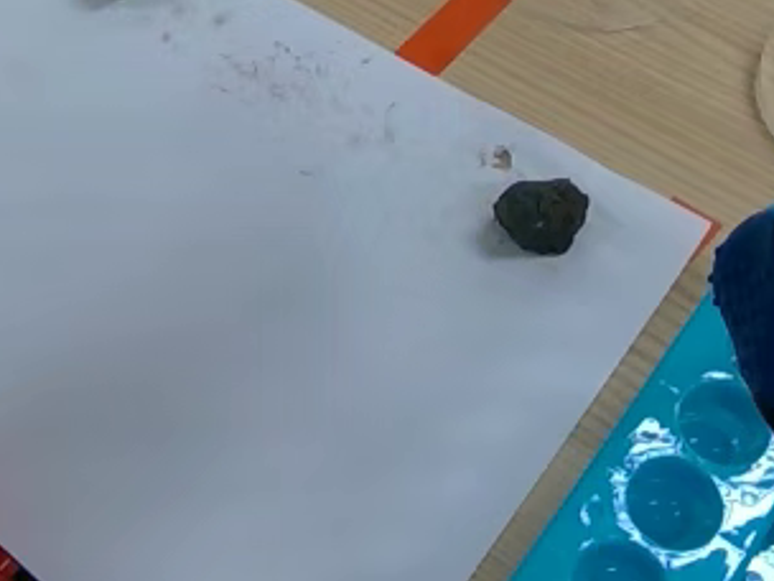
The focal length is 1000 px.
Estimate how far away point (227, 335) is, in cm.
31.3
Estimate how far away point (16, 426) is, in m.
0.29
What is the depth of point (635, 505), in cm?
25.9
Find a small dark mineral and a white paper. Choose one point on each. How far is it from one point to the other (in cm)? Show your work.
Small dark mineral: pixel (538, 212), depth ≈ 31.8 cm
White paper: pixel (245, 378), depth ≈ 30.5 cm
Offset in the image plane ≈ 10.4 cm
Depth offset = 31.8 - 30.5 = 1.3 cm
Total distance = √(offset in the image plane² + depth offset²) = √(10.4² + 1.3²) = 10.5 cm
